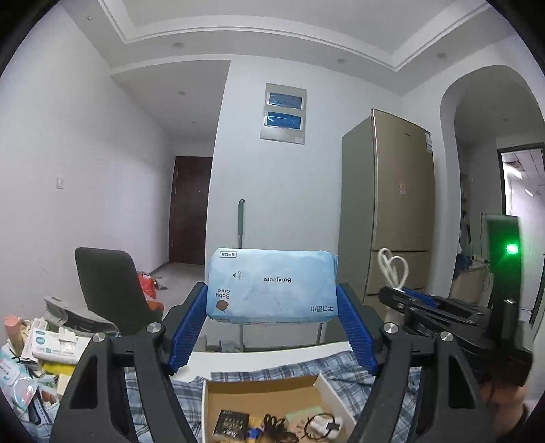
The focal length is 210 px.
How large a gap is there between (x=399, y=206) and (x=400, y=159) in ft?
0.90

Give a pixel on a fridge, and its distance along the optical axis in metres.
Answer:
(388, 211), 1.019 metres

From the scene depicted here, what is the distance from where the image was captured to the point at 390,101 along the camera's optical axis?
154.0 centimetres

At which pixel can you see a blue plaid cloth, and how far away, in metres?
[300, 370], 0.427 metres

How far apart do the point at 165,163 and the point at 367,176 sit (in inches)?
136.79

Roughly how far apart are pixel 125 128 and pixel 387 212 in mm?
2719

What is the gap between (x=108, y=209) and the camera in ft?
5.83

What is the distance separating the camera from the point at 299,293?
0.354 ft

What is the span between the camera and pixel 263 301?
4.09 inches

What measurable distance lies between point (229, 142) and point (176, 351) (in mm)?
1491

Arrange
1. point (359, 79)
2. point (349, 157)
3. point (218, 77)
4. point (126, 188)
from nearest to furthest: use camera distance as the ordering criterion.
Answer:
1. point (349, 157)
2. point (359, 79)
3. point (218, 77)
4. point (126, 188)

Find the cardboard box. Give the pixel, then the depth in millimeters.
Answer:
(273, 402), 308 millimeters

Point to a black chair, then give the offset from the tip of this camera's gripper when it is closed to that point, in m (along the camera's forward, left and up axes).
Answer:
(109, 286), offset (0.576, 0.733, -0.221)

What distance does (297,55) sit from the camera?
131.1 cm

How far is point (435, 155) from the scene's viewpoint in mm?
1249

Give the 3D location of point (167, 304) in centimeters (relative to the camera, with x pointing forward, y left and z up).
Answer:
(217.8, 125.6, -89.8)

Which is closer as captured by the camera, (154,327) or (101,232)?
(154,327)

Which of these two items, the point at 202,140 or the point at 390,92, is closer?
the point at 390,92

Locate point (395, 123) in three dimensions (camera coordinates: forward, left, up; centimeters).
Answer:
(99.0, -74.8, 64.4)

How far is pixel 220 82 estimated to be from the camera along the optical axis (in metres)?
1.71

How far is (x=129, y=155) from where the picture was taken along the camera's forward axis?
2067 millimetres
